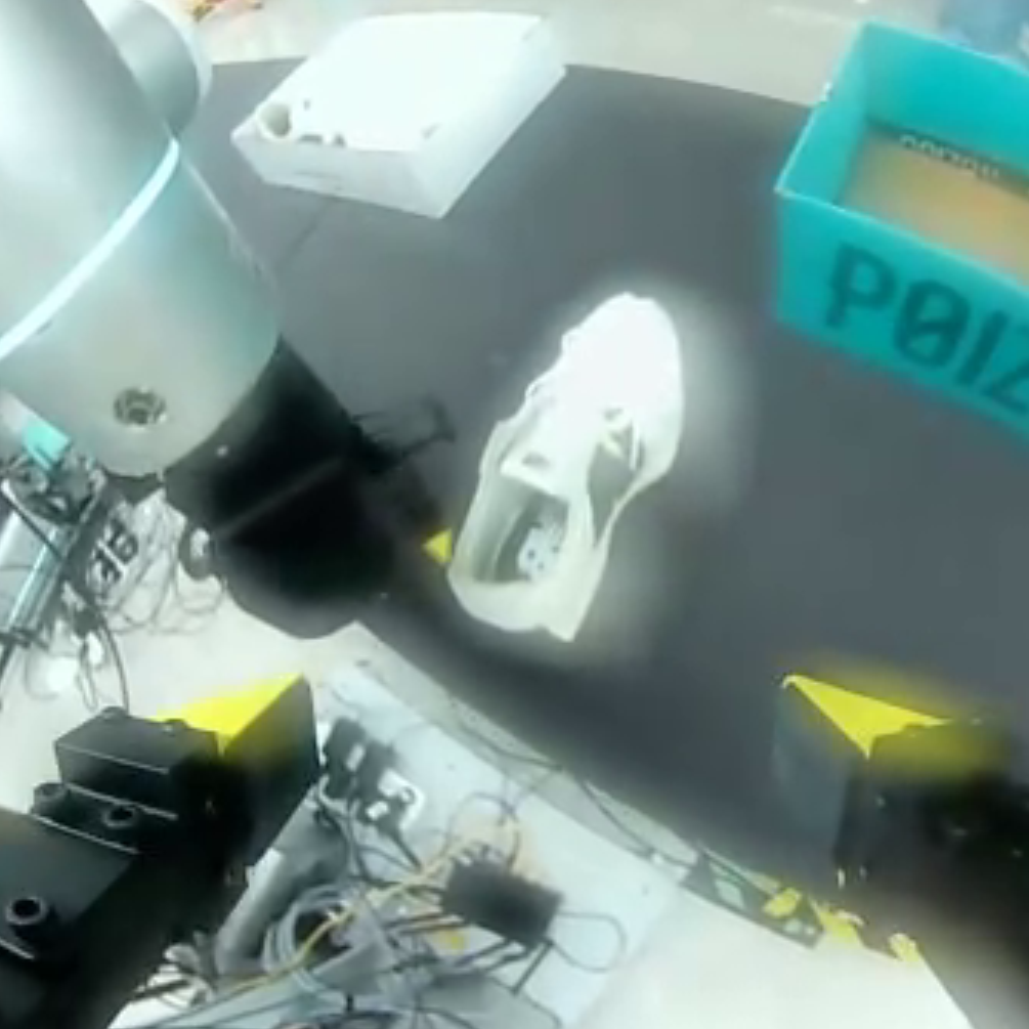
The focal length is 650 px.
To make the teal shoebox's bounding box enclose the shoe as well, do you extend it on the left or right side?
left

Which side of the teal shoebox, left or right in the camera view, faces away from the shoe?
right

